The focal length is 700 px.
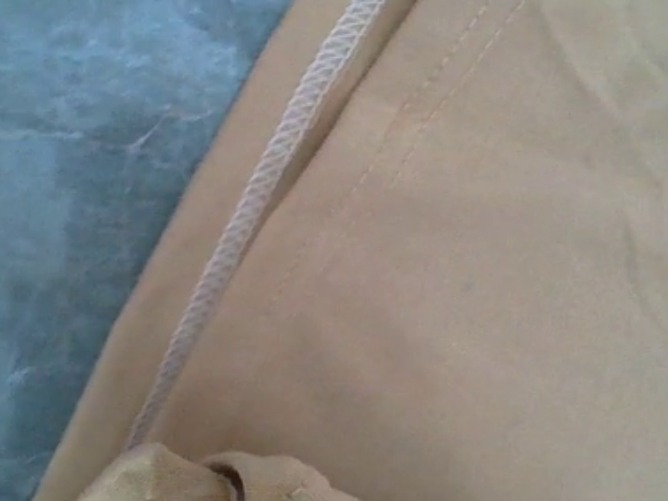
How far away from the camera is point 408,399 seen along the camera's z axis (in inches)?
6.55

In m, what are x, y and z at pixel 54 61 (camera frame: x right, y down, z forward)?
(-0.054, -0.037, 0.131)

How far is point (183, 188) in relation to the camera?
5.55 inches

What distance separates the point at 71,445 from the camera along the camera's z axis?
0.450 ft

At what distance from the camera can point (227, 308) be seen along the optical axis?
0.15 m

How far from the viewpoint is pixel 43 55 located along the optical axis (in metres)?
0.13

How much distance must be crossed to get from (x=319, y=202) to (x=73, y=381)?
0.213 feet

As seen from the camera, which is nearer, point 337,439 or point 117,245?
point 117,245

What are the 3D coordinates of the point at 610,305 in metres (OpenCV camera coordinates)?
(0.066, 0.013, 0.176)

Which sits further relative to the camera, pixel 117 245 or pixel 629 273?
pixel 629 273

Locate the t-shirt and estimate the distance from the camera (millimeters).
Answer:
(573, 222), 167 millimeters

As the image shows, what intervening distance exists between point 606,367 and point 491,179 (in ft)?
0.19

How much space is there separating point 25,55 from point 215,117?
0.04 m

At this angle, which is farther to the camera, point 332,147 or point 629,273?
point 629,273

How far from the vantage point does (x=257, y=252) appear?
0.15m

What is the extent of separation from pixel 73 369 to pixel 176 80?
0.205 ft

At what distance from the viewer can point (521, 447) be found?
17.6cm

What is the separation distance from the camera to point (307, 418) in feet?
0.53
